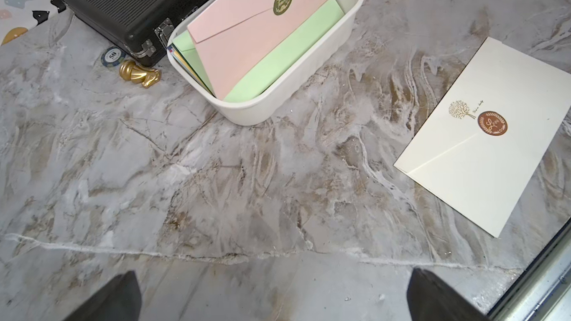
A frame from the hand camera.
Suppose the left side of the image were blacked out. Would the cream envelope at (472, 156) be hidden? No.
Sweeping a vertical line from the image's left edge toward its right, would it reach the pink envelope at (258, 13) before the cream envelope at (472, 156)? Yes.
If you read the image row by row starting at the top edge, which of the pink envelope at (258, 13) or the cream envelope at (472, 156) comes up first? The pink envelope.
